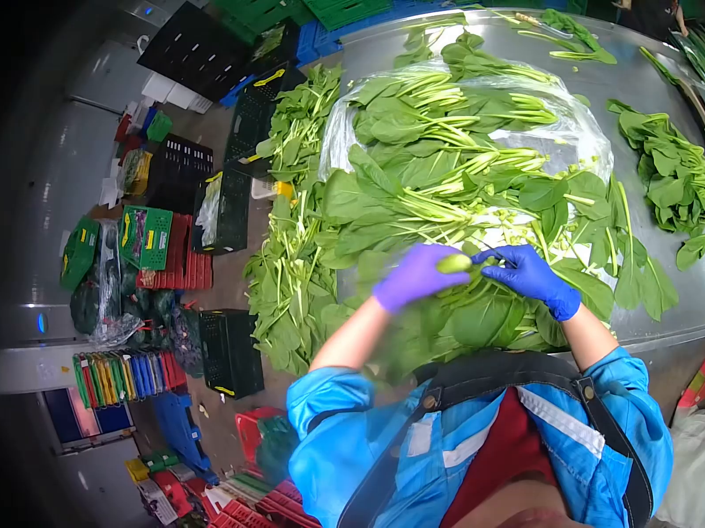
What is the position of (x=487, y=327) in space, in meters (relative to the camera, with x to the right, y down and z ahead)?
(0.239, 0.113, 0.432)

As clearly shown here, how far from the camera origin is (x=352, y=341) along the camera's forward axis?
14.17 inches

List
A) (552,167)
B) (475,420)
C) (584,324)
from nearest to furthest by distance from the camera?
(475,420)
(584,324)
(552,167)

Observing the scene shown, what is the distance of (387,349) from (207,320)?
1.710m

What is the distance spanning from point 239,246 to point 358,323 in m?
1.598

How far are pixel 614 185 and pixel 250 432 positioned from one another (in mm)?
2084

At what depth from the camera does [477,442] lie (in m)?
0.175

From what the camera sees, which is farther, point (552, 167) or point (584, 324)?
point (552, 167)

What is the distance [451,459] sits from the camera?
6.37 inches

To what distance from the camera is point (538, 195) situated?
1.443 ft

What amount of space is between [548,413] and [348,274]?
1.750ft

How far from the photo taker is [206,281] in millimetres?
1964

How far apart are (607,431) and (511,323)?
307 mm

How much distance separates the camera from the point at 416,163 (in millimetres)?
582

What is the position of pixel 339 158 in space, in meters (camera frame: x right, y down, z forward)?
(-0.041, -0.281, 0.687)

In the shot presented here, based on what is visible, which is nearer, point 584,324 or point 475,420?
point 475,420

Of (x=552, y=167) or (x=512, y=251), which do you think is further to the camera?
(x=552, y=167)

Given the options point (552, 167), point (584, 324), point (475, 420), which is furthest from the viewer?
point (552, 167)

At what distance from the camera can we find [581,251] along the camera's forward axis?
1.367 ft

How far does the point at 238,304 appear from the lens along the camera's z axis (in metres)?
1.894

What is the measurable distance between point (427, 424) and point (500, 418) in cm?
7.8

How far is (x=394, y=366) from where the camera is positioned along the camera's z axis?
540 millimetres

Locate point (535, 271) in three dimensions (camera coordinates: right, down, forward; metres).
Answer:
(0.239, 0.006, 0.299)
